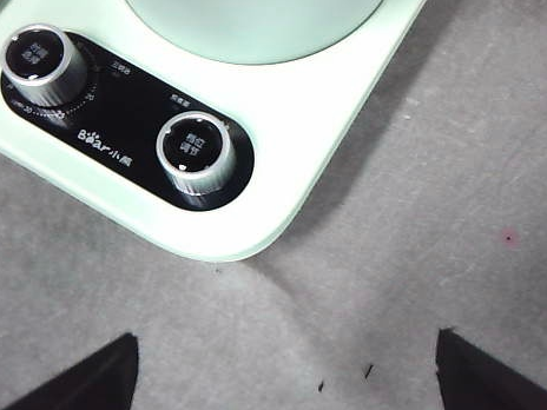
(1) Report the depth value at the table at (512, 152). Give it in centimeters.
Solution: 31.2 centimeters
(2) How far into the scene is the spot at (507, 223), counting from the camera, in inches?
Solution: 11.8 inches
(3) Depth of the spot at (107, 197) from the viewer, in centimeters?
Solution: 25.0 centimeters
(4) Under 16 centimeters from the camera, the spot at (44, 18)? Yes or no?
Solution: No
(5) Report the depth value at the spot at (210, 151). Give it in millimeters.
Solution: 235 millimeters
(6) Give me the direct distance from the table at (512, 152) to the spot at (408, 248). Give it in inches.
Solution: 3.4 inches
